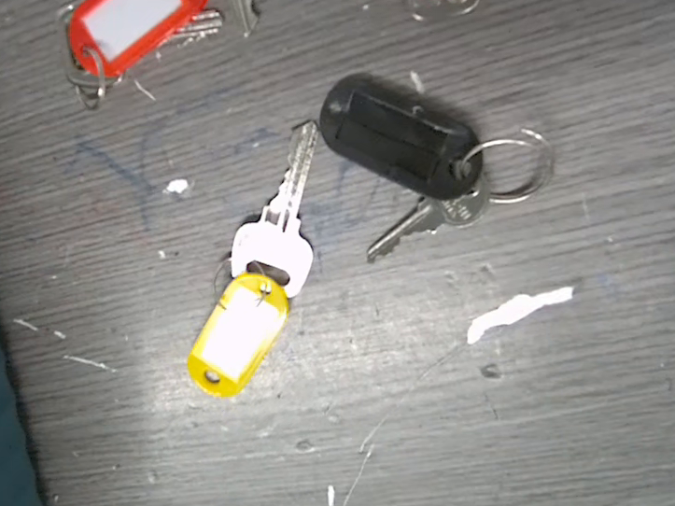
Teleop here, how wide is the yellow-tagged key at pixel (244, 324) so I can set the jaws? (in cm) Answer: 2.2 cm.
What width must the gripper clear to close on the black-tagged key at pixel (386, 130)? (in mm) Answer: 24 mm.
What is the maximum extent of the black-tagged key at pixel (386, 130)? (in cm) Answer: 4.9 cm.
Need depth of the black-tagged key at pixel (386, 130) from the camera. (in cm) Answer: 18.2 cm.
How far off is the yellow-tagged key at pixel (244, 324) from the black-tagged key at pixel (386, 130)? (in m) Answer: 0.076 m.
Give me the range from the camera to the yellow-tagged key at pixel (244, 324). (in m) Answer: 0.207 m.
